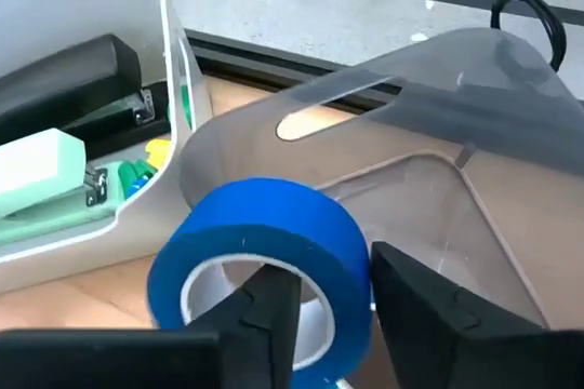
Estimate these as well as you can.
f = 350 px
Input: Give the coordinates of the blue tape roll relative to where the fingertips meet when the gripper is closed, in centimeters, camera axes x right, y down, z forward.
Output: (-1.9, -0.4, -2.8)
